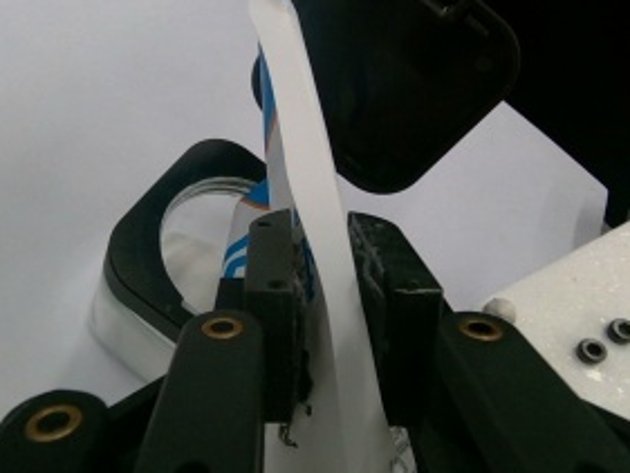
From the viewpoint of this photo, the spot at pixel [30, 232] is 21.2 centimetres away.
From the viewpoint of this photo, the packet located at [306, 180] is 9.9 centimetres away.
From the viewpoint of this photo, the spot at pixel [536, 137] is 45.2 centimetres away.
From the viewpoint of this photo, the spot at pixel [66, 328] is 20.2 centimetres away.
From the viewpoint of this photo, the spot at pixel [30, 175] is 22.3 centimetres away.
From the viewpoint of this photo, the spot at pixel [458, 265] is 33.4 centimetres away.
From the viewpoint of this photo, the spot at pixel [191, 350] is 6.7 centimetres away.
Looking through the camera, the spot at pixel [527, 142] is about 44.2 centimetres away.
